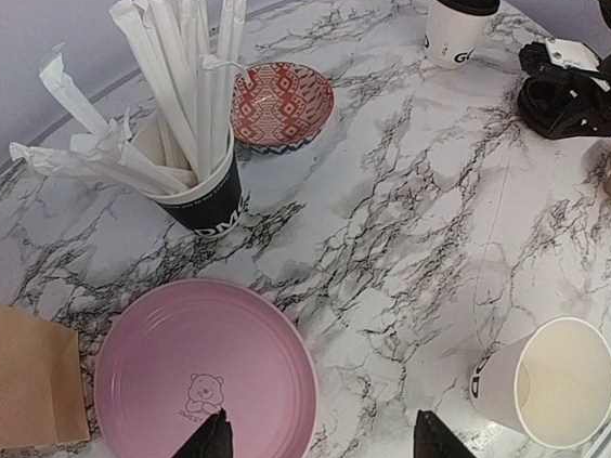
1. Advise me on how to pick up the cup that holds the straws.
Grip it gently around the sides and keep it upright so the straws don't spill out.
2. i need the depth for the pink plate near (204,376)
It's 29.1cm away.
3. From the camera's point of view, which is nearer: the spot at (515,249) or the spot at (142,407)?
The spot at (142,407).
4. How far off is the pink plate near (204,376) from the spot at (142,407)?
It's about 6.7cm.
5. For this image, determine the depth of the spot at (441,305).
About 31.1cm.
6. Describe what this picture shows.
A marble-patterned surface holds a pink plate, a dark cup full of wrapped straws, a red patterned bowl, a white cup lying on its side, another cup at the back and a brown object at the left edge, with dark gripper tips at the bottom.
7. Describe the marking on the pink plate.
It has a simple line drawing of a bear with lettering beneath it.
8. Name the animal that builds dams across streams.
The beaver.
